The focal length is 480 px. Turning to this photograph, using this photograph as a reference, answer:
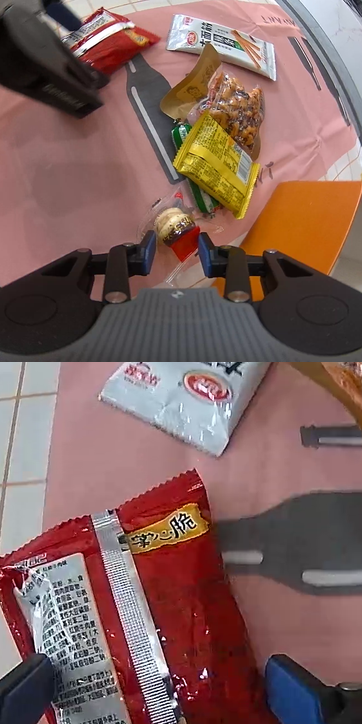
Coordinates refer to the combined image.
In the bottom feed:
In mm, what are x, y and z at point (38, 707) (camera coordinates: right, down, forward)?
(-38, 44, 119)

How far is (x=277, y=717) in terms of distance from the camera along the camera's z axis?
0.131 m

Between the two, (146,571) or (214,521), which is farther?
(214,521)

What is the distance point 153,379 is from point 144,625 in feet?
0.391

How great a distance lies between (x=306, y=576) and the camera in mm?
180

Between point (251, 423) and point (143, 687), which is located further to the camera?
point (251, 423)

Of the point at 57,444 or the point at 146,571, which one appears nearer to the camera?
the point at 146,571

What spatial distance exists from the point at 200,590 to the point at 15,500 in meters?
0.102

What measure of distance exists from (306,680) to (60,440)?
0.488ft

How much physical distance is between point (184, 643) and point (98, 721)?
0.033m

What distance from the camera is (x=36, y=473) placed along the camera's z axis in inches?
7.97

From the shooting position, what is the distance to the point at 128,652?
0.133 meters

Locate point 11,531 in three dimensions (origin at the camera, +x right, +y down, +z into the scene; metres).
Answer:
(-0.072, -0.005, 0.194)

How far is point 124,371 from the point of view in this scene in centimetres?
20.9

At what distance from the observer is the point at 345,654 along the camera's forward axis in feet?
0.554

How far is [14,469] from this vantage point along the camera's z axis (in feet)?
0.669

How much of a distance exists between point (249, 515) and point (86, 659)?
0.090m

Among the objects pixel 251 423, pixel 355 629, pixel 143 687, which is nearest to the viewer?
pixel 143 687

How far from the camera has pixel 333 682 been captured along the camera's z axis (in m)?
0.166

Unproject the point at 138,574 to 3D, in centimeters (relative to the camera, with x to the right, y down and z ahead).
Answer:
(-1.3, 0.9, 14.1)

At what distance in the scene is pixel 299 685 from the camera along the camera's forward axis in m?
0.115

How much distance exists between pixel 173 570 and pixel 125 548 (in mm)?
16

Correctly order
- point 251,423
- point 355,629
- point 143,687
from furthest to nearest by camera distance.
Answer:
point 251,423
point 355,629
point 143,687
